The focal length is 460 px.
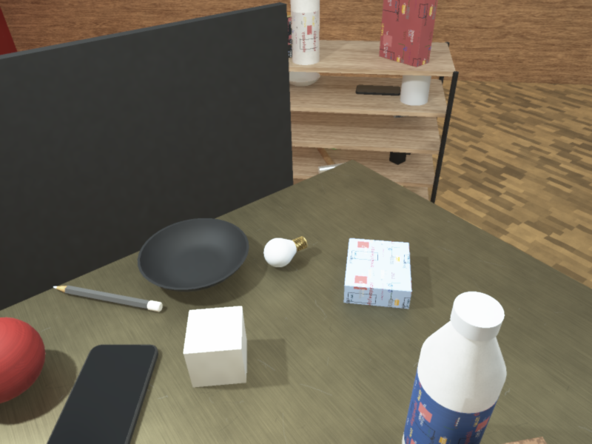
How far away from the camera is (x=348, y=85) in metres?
1.672

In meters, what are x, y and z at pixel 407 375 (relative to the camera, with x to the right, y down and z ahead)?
(0.110, 0.152, 0.453)

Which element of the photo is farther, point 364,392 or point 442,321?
point 442,321

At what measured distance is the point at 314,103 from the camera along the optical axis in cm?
154.8

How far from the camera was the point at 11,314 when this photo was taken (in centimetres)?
53.3

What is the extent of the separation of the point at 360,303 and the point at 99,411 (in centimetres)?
28.9

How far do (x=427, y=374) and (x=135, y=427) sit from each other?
10.62 inches

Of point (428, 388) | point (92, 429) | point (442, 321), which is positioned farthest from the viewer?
point (442, 321)

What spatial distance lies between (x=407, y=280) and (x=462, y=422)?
0.216m

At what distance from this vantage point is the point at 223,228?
0.618 metres

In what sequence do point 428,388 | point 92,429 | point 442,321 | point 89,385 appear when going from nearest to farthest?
point 428,388
point 92,429
point 89,385
point 442,321

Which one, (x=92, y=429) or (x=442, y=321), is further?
(x=442, y=321)

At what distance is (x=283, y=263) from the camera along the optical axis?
1.864ft

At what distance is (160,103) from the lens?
2.458ft

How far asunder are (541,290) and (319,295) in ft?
0.858

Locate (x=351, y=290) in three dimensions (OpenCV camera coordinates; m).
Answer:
(0.062, 0.077, 0.519)

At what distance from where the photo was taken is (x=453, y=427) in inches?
12.62

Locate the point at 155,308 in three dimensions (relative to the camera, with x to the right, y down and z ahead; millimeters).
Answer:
(-160, 99, 524)

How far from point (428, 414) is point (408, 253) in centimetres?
25.1

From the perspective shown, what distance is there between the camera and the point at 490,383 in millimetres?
298

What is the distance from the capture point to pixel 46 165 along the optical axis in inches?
26.93

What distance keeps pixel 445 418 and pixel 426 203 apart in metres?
0.418
